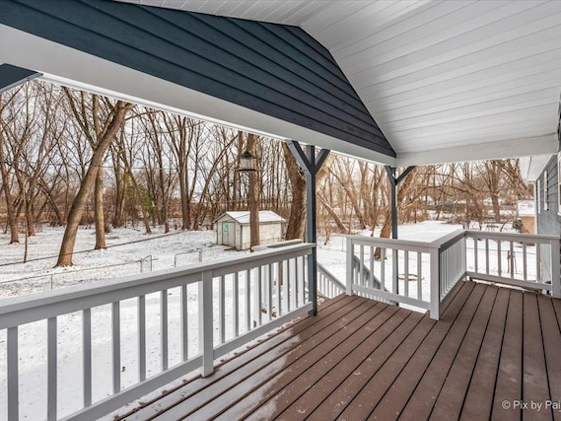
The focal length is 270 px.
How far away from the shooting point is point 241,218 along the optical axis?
6737mm

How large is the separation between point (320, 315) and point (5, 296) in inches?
168

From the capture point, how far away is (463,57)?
10.5ft

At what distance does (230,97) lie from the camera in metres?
2.20

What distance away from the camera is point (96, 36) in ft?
4.91

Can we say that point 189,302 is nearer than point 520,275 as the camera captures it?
Yes

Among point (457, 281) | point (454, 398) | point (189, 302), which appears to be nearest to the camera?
point (454, 398)

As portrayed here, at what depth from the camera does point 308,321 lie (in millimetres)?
3168

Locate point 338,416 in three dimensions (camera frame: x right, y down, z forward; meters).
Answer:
(0.37, 1.32, 1.76)

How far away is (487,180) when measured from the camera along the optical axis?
12375mm

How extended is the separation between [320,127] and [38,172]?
14.5 feet

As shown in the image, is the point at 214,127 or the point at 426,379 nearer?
the point at 426,379

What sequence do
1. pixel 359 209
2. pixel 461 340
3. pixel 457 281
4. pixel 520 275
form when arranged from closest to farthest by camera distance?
1. pixel 461 340
2. pixel 457 281
3. pixel 520 275
4. pixel 359 209

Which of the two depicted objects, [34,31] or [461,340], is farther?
[461,340]

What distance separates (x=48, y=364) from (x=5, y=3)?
70.3 inches

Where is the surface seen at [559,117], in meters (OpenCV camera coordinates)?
(3.69, -1.23, 3.65)

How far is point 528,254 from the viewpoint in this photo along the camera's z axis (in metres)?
10.5

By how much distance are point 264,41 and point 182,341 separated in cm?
272

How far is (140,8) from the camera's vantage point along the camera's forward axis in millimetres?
1735

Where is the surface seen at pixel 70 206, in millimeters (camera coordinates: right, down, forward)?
(-3616, -70, 4694)

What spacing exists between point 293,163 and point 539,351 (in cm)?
574

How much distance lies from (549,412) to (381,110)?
3.83m

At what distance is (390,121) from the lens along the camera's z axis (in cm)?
452
